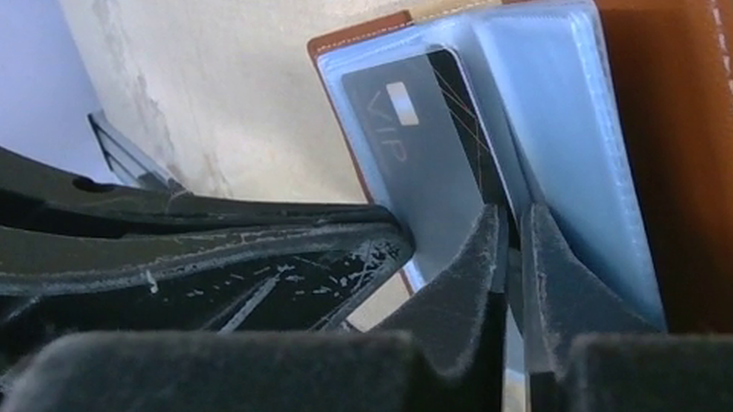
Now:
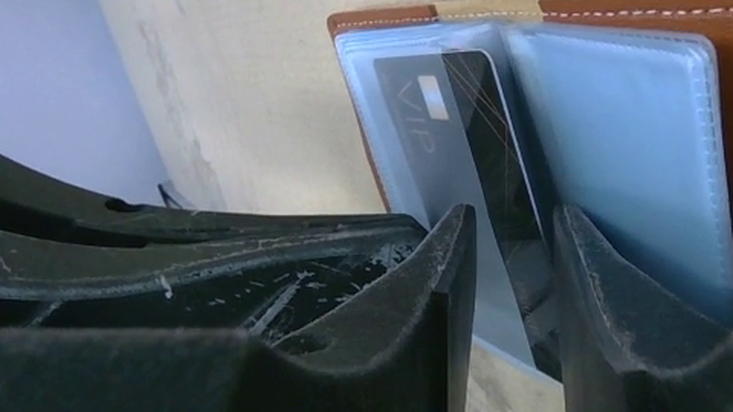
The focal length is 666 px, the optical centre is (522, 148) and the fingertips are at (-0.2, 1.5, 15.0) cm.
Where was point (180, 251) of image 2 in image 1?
[163, 243]
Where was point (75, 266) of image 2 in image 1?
[56, 259]
